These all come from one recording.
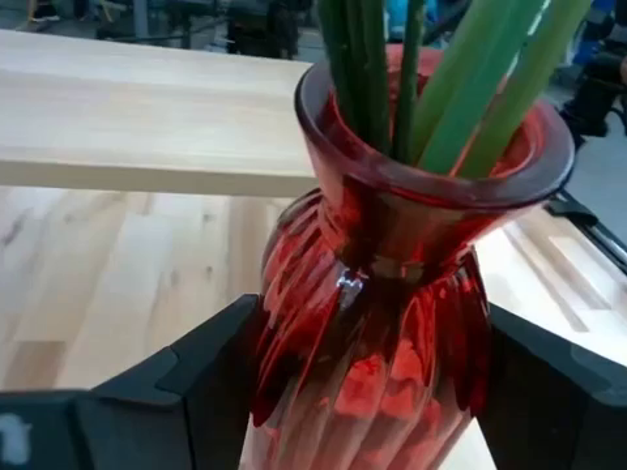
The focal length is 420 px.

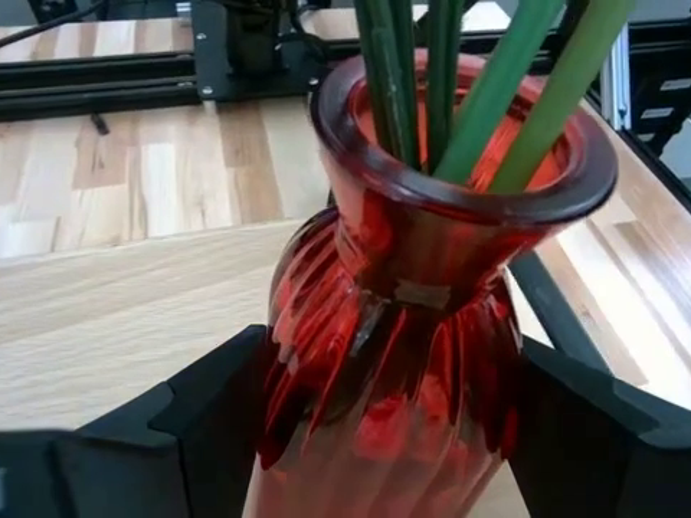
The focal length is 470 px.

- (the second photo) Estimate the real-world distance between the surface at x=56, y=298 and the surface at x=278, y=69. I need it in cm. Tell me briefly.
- Close to 38.3 cm.
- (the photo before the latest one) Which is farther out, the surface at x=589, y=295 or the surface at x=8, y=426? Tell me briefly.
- The surface at x=589, y=295, I'd say.
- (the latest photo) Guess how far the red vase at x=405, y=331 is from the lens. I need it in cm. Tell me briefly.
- Its depth is about 7.3 cm.
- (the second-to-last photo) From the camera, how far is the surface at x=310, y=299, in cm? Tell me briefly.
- Roughly 7.9 cm.
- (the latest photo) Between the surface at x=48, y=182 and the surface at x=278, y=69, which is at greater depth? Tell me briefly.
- The more distant is the surface at x=278, y=69.
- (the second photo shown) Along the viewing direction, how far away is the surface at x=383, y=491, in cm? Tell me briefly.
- Depth: 8.2 cm.
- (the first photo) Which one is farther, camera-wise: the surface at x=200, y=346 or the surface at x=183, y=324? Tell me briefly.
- The surface at x=183, y=324, by depth.
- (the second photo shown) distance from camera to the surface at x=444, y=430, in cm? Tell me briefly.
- Roughly 7.7 cm.
